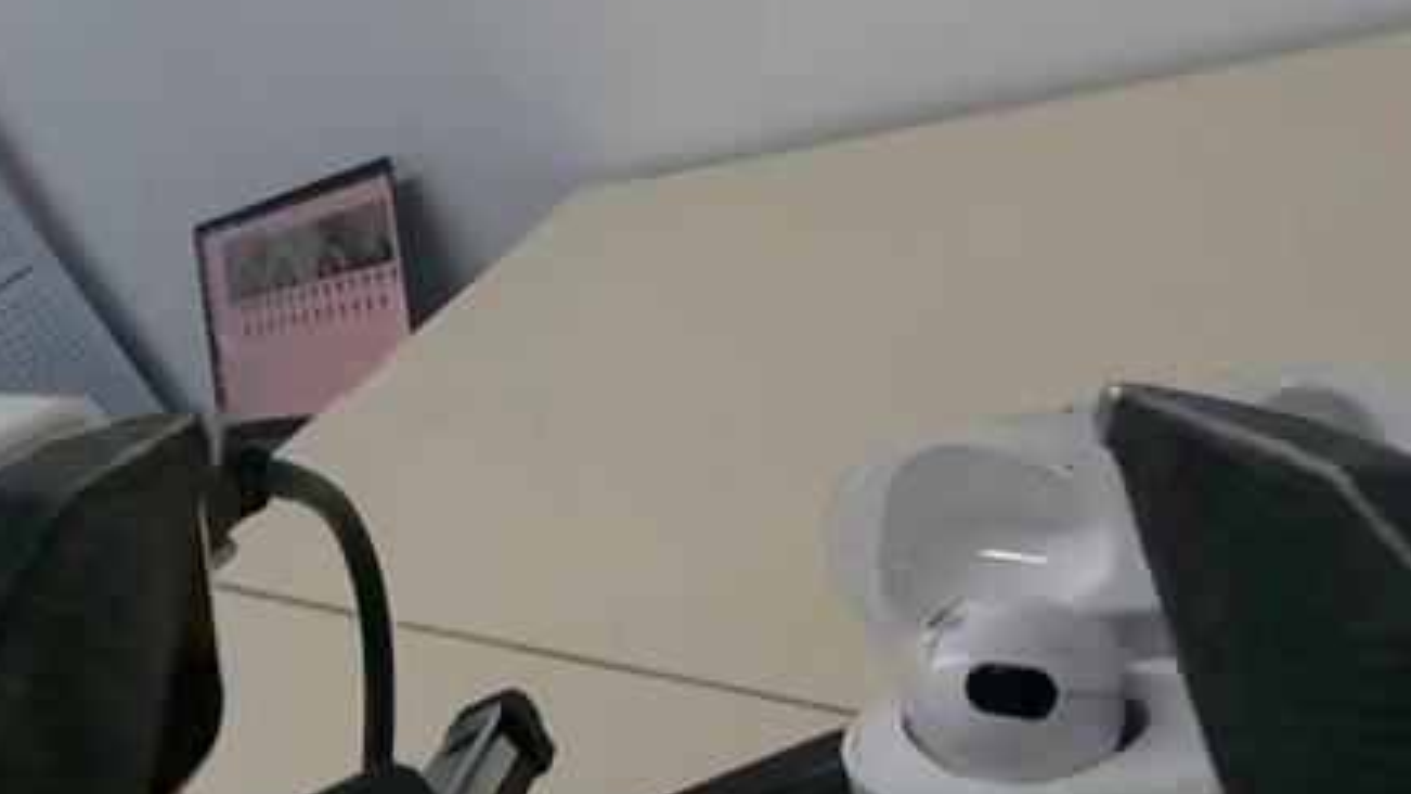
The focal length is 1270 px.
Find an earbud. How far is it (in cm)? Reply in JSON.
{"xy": [1012, 684], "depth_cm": 10.9}
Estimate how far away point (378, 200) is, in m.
1.011
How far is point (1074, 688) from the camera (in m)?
0.107
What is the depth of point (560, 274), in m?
0.787
